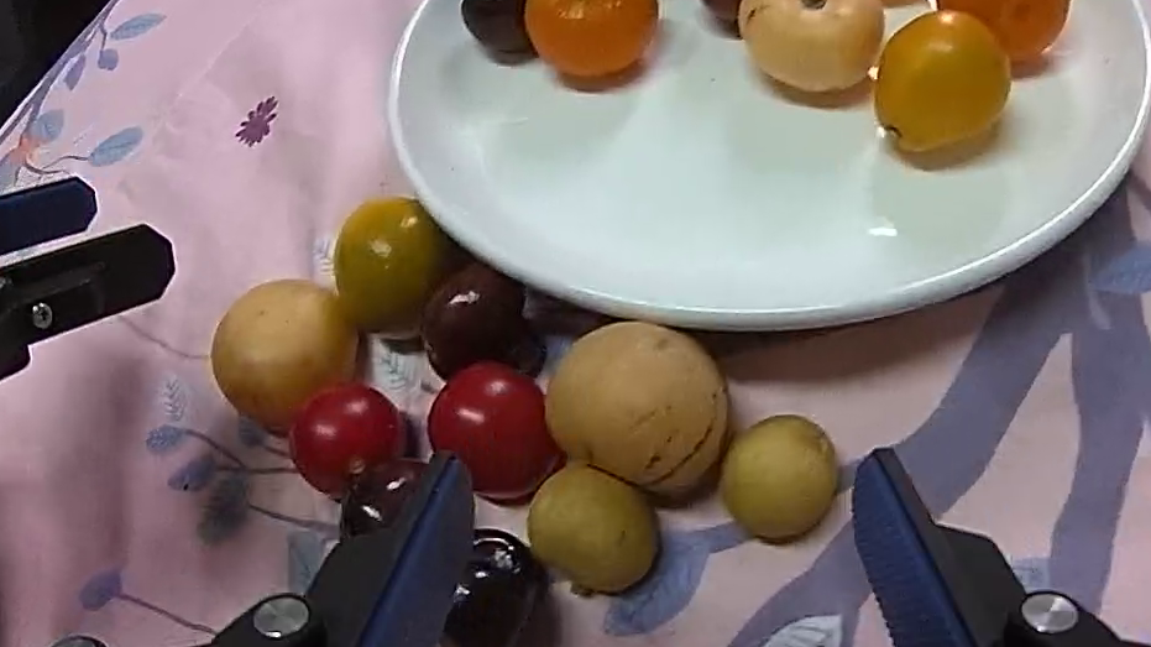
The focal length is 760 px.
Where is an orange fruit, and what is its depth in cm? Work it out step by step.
Position in the image: (590, 9)
Opposite edges: (524, 12), (658, 12)
Size in the image = 658 - 524 = 134 px
Real size ≈ 4.5 cm
Depth = focal length · real size / size in the image = 760 · 4.5 / 134 = 25.5 cm
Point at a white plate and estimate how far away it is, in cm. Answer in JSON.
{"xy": [686, 193], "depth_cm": 22.3}
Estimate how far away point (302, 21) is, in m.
0.348
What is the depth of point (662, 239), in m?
0.214
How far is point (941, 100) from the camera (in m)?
0.198
